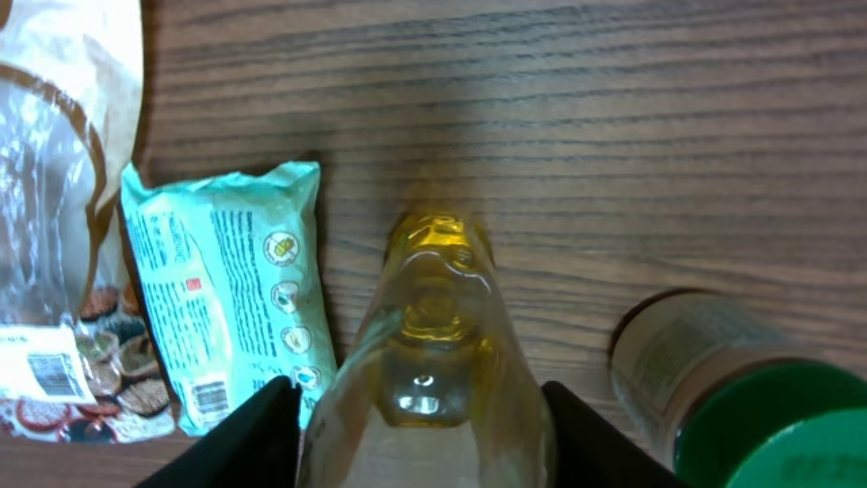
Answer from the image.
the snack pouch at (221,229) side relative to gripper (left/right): Left.
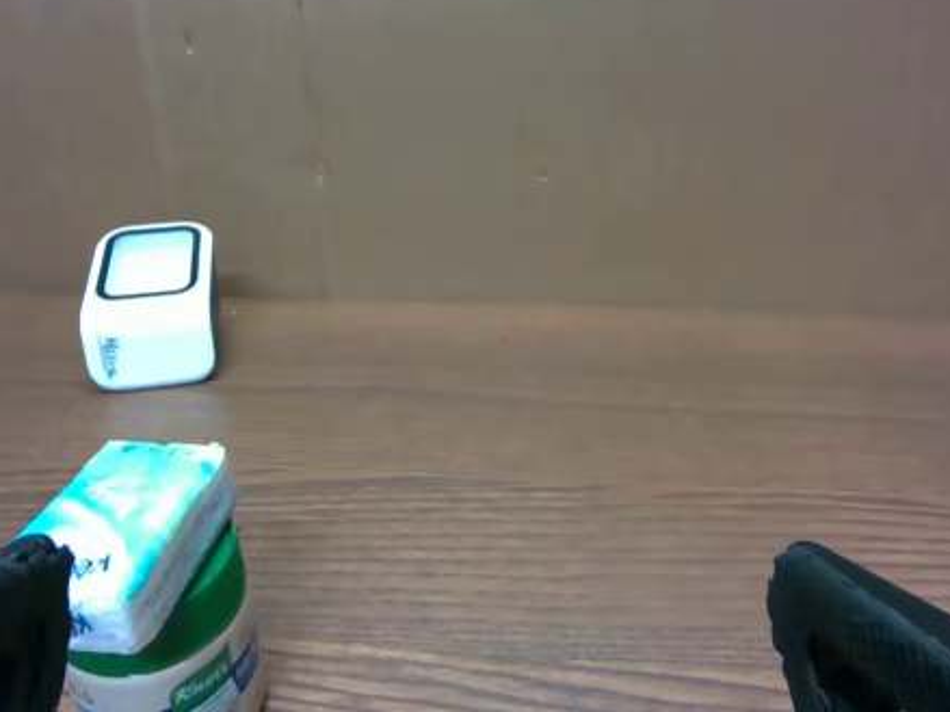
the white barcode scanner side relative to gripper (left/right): Left.
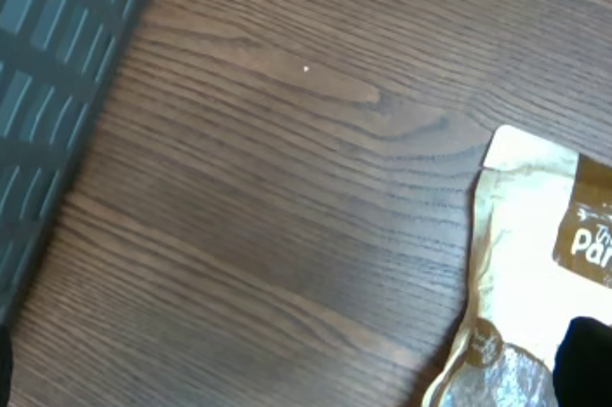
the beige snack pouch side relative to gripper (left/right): Right.
